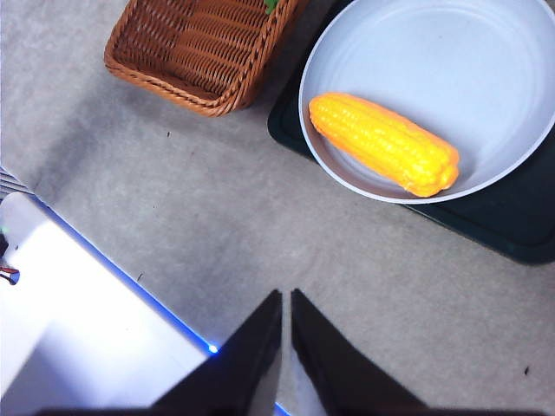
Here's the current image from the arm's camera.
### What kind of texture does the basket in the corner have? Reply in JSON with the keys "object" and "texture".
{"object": "basket", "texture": "woven"}

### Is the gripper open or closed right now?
It looks closed, or nearly so.

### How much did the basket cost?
Can't tell from the photo.

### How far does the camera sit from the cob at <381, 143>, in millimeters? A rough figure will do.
About 291 mm

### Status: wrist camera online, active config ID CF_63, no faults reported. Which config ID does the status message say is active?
CF_63

